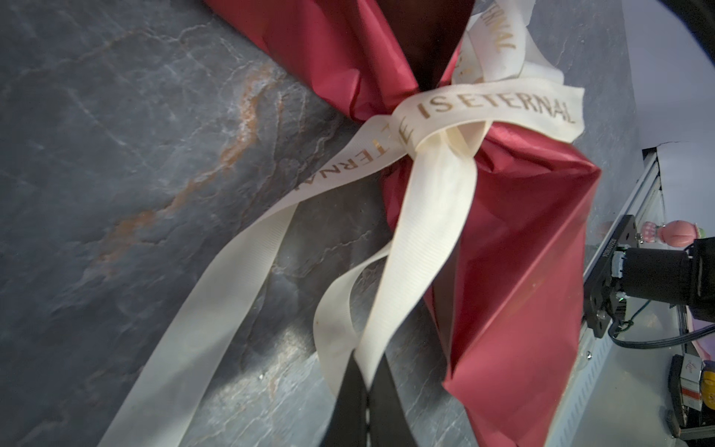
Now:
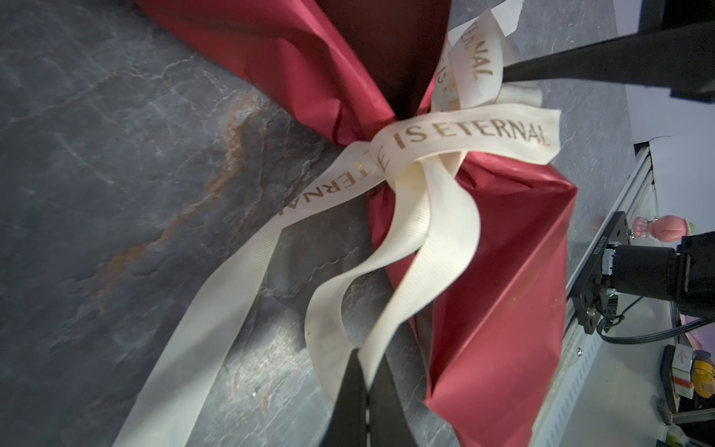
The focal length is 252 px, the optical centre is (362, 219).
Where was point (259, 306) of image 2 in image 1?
[269, 284]
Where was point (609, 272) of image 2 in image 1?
[619, 274]
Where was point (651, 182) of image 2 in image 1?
[659, 188]
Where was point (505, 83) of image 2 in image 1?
[527, 61]
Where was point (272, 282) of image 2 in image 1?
[283, 260]
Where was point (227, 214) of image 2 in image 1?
[239, 186]
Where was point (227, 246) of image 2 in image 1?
[238, 219]
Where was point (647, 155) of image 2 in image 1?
[654, 161]
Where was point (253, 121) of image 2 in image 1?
[268, 93]
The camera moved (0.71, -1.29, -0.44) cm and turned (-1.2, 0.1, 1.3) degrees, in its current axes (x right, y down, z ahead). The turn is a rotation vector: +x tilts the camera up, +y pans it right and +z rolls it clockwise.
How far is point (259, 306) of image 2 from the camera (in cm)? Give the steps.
In image 1: (269, 284)
Lens distortion: small
Without the rotation = (269, 284) rotated by (1.2, -0.1, -1.3) degrees = (270, 281)
Parallax in y = 281 - 306 = -25 px
Pixels from centre = 281 - 219 = 62 px
Depth = (focal length × move down - pixels from centre × move ahead) / parallax = (252 × (-1.29) - 62 × (-0.44)) / (-25) = (-325.08 - (-27.28)) / (-25) = -297.8 / (-25) = 11.9 cm
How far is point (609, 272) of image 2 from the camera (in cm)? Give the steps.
In image 1: (619, 274)
Lens distortion: small
Without the rotation = (619, 274) rotated by (1.2, -0.1, -1.3) degrees = (618, 263)
Parallax in x = 618 - 609 = 9 px, too small to triangulate
Depth ≈ 33.6 cm
